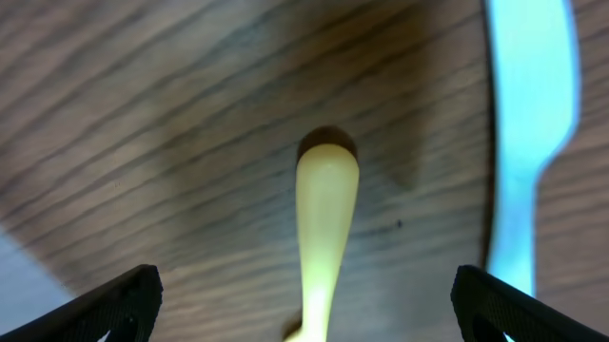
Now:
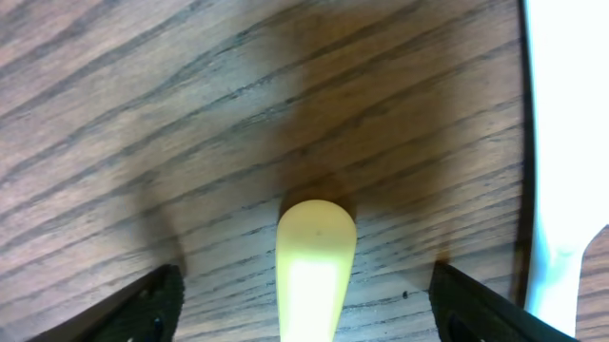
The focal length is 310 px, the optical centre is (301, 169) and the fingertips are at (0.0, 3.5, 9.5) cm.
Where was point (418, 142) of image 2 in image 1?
[409, 95]
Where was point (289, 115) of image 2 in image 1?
[302, 78]
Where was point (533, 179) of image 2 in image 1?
[494, 124]
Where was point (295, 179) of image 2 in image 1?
[309, 128]
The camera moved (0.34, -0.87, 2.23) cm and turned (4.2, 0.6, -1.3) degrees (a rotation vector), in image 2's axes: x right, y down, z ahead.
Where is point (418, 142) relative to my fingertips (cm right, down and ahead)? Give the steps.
Same point in image 1: (409, 95)
Lens distortion: small
With the camera's turn undone = (409, 95) rotated by (-4.2, -0.6, 1.3) degrees = (405, 121)
Shift in y = 121 - 142 = -21 px
Pixels from centre = 121 - 169 = -48 px
Depth = (focal length * move down - pixels from centre * move ahead) / shift = (310 * (-0.87) - (-48) * 2.23) / (-21) = (-269.7 - (-107.04)) / (-21) = -162.66 / (-21) = 7.7 cm
Right of the camera = (x - centre x) * depth / focal length = (418 - 301) * 7.7 / 310 = 2.9 cm
Down from the camera = (y - centre y) * depth / focal length = (142 - 169) * 7.7 / 310 = -0.7 cm
Offset = (right, down, depth) - fingertips = (2.9, -0.7, 7.7) - (0.0, 3.5, 9.5) = (2.9, -4.2, -1.8) cm
Is that point where the fingertips would close? no
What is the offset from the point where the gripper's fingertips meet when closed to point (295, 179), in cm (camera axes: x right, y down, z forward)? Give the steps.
Same point in image 1: (309, 128)
Lens distortion: small
With the camera's turn undone = (309, 128) rotated by (-4.2, -0.6, 1.3) degrees = (306, 151)
Shift in y = 151 - 179 = -28 px
Pixels from centre = 151 - 169 = -18 px
Depth = (focal length * move down - pixels from centre * move ahead) / shift = (310 * (-0.87) - (-18) * 2.23) / (-28) = (-269.7 - (-40.14)) / (-28) = -229.56 / (-28) = 8.2 cm
Right of the camera = (x - centre x) * depth / focal length = (295 - 301) * 8.2 / 310 = -0.2 cm
Down from the camera = (y - centre y) * depth / focal length = (179 - 169) * 8.2 / 310 = 0.3 cm
Offset = (right, down, depth) - fingertips = (-0.2, 0.3, 8.2) - (0.0, 3.5, 9.5) = (-0.2, -3.2, -1.3) cm
Is that point where the fingertips would close? no
